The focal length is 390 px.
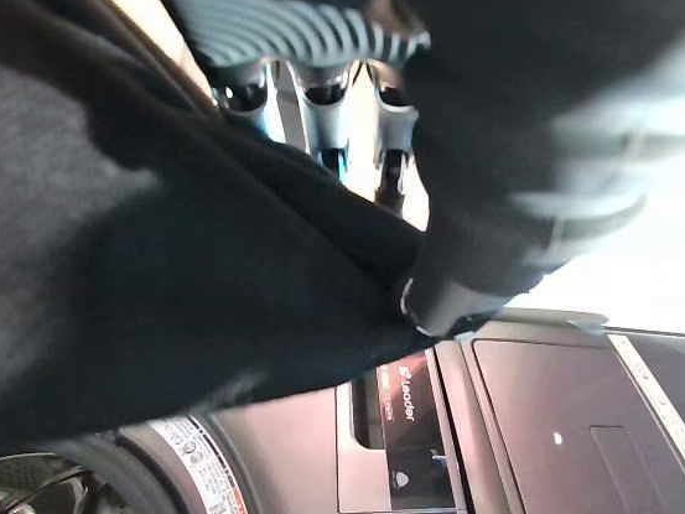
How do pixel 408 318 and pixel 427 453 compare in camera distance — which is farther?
pixel 427 453

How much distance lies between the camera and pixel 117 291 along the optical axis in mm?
82

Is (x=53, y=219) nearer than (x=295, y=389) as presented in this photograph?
Yes

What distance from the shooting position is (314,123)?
0.455 feet

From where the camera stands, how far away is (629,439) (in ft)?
1.093

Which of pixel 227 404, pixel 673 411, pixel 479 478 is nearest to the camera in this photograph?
pixel 227 404

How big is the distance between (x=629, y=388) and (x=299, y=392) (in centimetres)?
42.0

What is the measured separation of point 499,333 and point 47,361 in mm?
411

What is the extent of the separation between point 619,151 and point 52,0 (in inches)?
4.06

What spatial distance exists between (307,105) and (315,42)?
55mm

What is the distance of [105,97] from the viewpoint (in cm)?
8.1

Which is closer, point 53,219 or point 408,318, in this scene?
point 53,219

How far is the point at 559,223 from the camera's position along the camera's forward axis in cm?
6.5

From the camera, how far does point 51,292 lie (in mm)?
75

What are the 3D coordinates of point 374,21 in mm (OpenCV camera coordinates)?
(5, -39, 68)

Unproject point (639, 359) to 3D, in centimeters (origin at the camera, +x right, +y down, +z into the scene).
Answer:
(32.2, 11.2, 41.4)

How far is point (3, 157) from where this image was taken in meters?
0.071

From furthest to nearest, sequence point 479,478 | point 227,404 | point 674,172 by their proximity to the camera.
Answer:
point 479,478 > point 227,404 > point 674,172

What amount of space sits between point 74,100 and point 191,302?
0.045 meters

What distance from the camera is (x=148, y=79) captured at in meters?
0.088

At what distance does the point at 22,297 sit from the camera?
0.072m

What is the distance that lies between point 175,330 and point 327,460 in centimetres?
25.6

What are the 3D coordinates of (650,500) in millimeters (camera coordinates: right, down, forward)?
(244, 193, 292)
